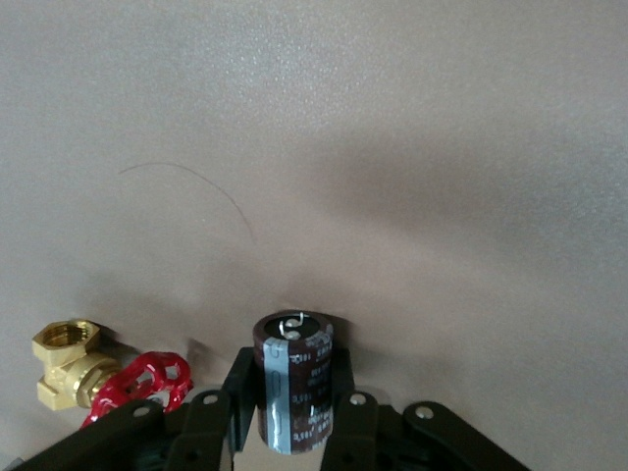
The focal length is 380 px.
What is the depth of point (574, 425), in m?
0.144
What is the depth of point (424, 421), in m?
0.105
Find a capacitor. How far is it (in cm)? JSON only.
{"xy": [292, 339], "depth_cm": 13.4}
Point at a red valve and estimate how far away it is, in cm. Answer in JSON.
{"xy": [123, 388], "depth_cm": 14.3}
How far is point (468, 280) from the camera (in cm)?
13.7
